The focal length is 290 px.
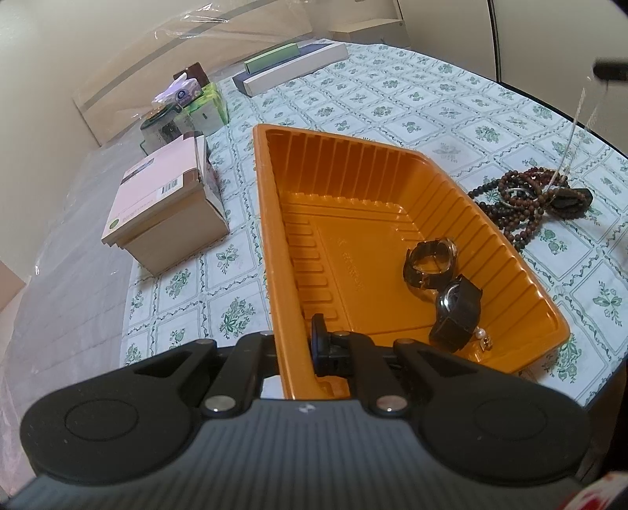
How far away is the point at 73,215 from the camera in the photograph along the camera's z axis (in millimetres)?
811

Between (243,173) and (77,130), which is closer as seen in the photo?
(243,173)

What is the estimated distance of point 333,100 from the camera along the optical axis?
60.8 centimetres

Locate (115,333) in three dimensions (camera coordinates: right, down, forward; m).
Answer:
(-0.298, 0.132, 0.369)

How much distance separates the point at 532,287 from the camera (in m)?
0.177

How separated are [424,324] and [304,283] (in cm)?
9.8

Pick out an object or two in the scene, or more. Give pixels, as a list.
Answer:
- thin silver chain (574,121)

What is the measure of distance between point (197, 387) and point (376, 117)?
1.761 feet

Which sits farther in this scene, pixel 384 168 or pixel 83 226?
pixel 83 226

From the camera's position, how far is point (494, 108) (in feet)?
1.352

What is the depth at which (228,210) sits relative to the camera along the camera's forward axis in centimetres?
46.3

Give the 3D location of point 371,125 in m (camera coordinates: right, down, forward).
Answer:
(0.116, -0.219, 0.478)

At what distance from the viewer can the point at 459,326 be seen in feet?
0.568

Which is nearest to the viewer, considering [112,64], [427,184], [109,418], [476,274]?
[109,418]

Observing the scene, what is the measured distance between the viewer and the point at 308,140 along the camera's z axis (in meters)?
0.276

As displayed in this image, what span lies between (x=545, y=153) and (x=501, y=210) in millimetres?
170

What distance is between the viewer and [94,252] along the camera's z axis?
1.828 ft

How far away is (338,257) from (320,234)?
0.099 ft
